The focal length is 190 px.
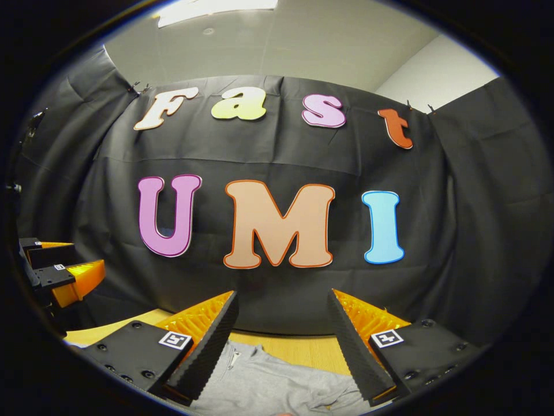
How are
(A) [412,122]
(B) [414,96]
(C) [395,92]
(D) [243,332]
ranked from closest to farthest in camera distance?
(D) [243,332] → (A) [412,122] → (B) [414,96] → (C) [395,92]

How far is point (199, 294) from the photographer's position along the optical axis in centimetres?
56.4

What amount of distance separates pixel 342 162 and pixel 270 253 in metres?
0.467

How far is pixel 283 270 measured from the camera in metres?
0.571

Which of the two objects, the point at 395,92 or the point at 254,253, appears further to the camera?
the point at 395,92

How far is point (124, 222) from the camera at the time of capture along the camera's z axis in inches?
21.70

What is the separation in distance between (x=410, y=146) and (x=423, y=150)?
105mm

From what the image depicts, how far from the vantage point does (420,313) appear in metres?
0.481

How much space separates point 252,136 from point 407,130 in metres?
0.832

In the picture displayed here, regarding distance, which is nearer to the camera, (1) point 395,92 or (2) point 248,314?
(2) point 248,314

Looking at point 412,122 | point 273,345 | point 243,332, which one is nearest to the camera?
point 273,345

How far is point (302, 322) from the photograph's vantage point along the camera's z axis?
1.741ft

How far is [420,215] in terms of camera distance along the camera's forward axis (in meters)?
0.600

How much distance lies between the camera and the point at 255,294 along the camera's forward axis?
1.834 ft

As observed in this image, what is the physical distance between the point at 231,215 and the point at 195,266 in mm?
246

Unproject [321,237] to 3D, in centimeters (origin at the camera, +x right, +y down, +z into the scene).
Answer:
(14.7, 11.0, 59.5)

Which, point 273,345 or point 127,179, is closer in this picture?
point 273,345

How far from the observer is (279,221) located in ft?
1.957

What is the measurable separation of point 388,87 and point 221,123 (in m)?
2.343

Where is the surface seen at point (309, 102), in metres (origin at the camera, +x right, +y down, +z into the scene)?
(0.150, -0.569, 0.736)

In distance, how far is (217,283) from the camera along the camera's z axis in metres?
0.568

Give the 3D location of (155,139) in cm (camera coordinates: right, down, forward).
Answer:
(-50.5, -32.4, 59.3)

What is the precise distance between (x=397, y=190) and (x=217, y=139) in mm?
760
